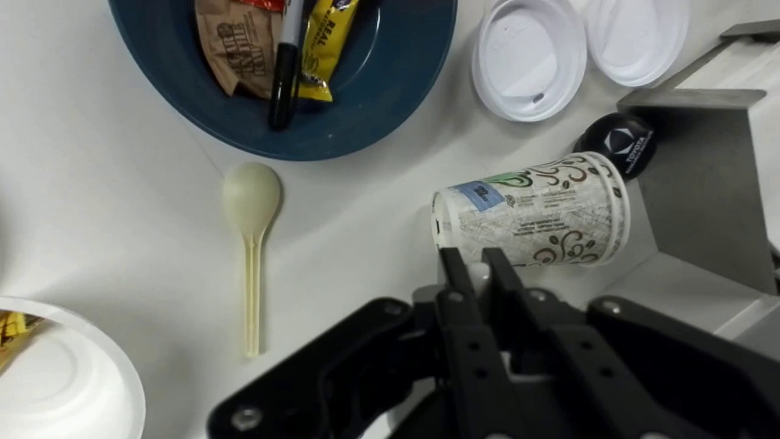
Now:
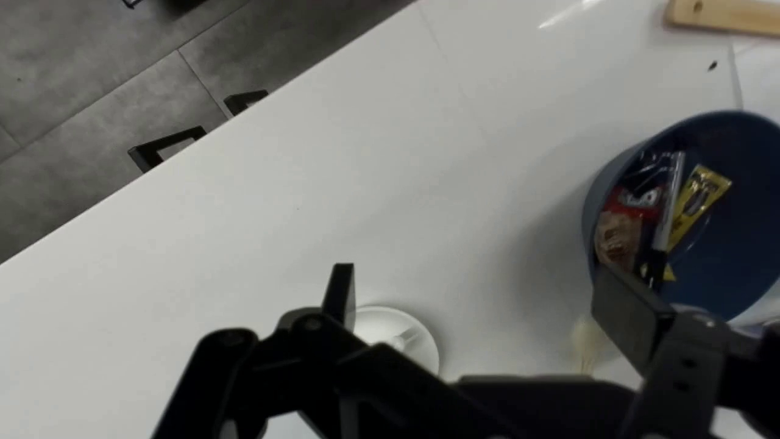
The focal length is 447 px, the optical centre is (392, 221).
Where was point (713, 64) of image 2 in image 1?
out of view
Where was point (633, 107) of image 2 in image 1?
out of view
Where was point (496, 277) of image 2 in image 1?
[69, 99]
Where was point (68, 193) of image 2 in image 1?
out of view
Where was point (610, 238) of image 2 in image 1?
[230, 37]
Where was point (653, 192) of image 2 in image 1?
out of view
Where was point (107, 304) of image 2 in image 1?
out of view
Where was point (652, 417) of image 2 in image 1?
on the gripper
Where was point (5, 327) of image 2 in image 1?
out of view
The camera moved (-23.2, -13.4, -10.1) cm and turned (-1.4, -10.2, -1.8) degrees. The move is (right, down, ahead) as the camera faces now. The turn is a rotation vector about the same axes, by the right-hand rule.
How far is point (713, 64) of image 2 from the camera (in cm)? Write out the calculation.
In image 1: out of view, so can't triangulate
Depth by eye ≈ 35.7 cm
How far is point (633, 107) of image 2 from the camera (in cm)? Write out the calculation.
In image 1: out of view, so can't triangulate
Depth by eye ≈ 36.1 cm
